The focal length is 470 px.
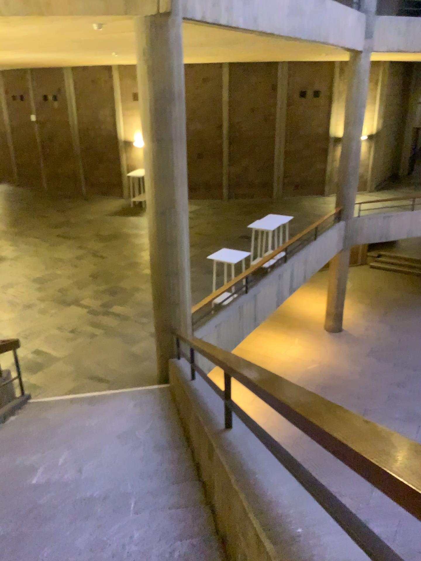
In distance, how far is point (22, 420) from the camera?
484cm

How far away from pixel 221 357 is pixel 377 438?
1182mm

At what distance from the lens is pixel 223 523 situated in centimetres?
199

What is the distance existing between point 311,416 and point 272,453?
2.00 ft

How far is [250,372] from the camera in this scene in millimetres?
1719

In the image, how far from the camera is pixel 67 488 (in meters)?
3.02

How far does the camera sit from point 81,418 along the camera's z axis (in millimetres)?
4773

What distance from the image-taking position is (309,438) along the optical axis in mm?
1202

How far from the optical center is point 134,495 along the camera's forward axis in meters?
2.86

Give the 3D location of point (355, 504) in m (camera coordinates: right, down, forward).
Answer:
(0.32, 0.51, 1.04)

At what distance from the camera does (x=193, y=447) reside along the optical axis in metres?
3.13

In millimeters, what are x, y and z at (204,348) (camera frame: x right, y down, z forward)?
(-32, 415, 2627)

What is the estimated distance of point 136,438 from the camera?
395 centimetres

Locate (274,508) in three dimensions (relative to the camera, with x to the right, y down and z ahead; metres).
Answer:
(0.21, 0.77, 1.55)

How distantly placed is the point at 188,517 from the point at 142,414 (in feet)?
7.89
